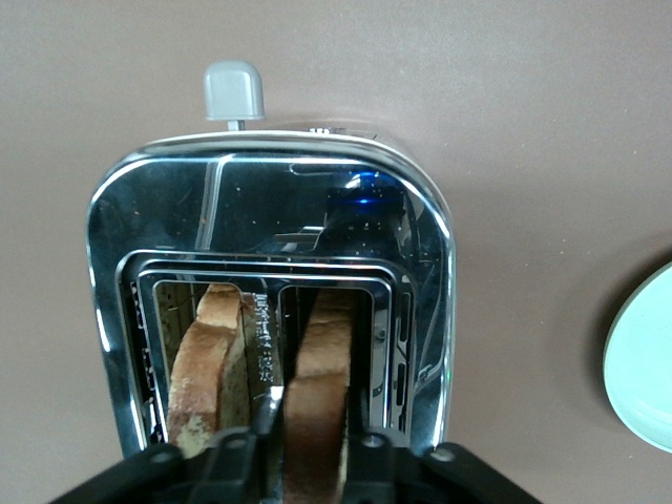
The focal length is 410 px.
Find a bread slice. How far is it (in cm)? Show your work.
Position in the image: (316, 387)
Endpoints: (284, 396), (347, 399)
Size in pixels = √((347 − 284)² + (399 − 396)²) = 63 px
Actual size ≈ 2.2 cm
Distance = focal length × actual size / size in pixels = 410 × 2.2 / 63 = 14.3 cm
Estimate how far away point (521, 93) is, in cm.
29.0
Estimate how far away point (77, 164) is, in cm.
34.1
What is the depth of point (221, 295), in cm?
16.5
